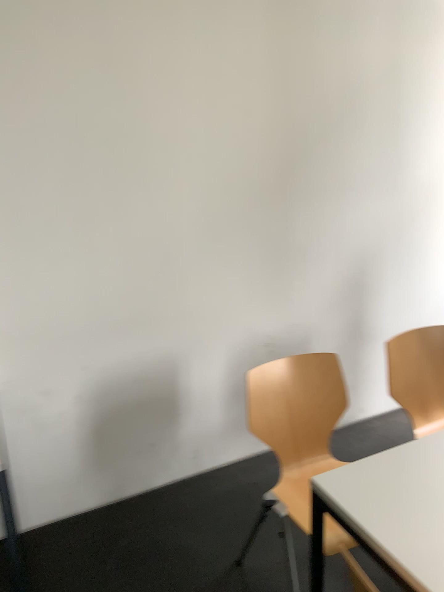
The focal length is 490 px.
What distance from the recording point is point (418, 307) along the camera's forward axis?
294cm

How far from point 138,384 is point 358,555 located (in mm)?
1158

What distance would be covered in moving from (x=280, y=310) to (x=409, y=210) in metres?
0.97

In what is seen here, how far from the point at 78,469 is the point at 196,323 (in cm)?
86

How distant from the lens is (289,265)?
8.28 feet

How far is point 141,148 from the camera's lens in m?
2.05

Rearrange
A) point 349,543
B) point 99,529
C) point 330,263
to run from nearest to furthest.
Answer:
point 349,543
point 99,529
point 330,263

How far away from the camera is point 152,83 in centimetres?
202

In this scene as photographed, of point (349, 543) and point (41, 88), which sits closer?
point (349, 543)

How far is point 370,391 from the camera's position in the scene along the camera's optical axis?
2.87m

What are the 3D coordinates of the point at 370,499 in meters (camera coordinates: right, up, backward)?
(0.38, -0.53, -1.25)

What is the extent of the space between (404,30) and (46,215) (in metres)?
2.01

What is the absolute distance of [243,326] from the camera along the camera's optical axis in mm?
2486

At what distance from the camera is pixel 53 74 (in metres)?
1.85

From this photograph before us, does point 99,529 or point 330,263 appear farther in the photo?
point 330,263

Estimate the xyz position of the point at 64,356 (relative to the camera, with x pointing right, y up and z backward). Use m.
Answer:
(-0.67, -0.29, -2.11)

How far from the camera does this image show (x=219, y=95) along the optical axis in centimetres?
216

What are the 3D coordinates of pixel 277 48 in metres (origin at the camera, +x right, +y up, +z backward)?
(0.26, 1.09, -2.22)

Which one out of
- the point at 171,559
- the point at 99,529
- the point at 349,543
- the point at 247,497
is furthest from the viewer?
the point at 247,497

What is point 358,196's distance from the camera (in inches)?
103

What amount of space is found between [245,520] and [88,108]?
1.89 metres

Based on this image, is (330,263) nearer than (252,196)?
No

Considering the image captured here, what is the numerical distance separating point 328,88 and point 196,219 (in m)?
0.93
